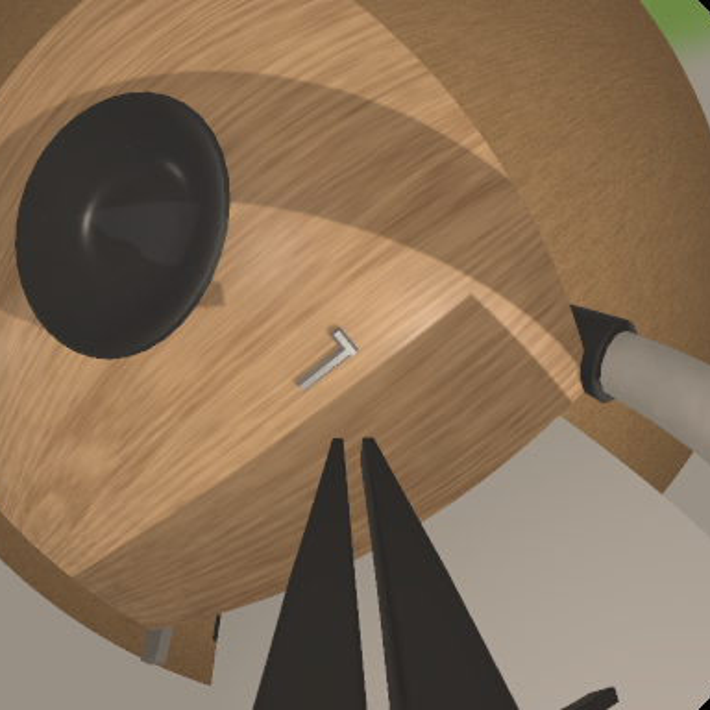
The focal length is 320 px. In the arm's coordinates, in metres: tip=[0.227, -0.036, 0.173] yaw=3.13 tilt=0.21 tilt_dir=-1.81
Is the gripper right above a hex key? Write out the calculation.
Hex key: at (330, 361)
Going straight down, the gripper lands at: (327, 353)
Gap right in the picture ≈ 0.001 m
Gap up in the picture ≈ -0.003 m
Picture right, in the arm's axes = (cos(yaw), sin(yaw)) = (cos(3.13), sin(3.13)) = (-1.000, 0.012)
Picture up, in the arm's axes = (-sin(yaw), cos(yaw)) = (-0.012, -1.000)
Move = gap right · picture right + gap up · picture up = 0.001 · (-1.000, 0.012) + (-0.003) · (-0.012, -1.000) = (-0.001, 0.003) m
Goal = tip + move = (0.227, -0.036) + (-0.001, 0.003) = (0.226, -0.033) m
Distance to move = √((-0.001)² + 0.003²) = 0.003 m
Lined up (within 0.02 m)? 0.003 < 0.02, so yes
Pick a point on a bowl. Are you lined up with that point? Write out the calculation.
Bowl: at (122, 224)
Going straight down, the gripper lands at: (327, 353)
Gap right in the picture ≈ -0.145 m
Gap up in the picture ≈ 0.099 m
Picture right, in the arm's axes = (cos(yaw), sin(yaw)) = (cos(3.13), sin(3.13)) = (-1.000, 0.012)
Picture up, in the arm's axes = (-sin(yaw), cos(yaw)) = (-0.012, -1.000)
Move = gap right · picture right + gap up · picture up = -0.145 · (-1.000, 0.012) + 0.099 · (-0.012, -1.000) = (0.144, -0.101) m
Goal = tip + move = (0.227, -0.036) + (0.144, -0.101) = (0.371, -0.137) m
Distance to move = √(0.144² + (-0.101)²) = 0.176 m
Lined up (within 0.02 m)? 0.176 ≥ 0.02, so no
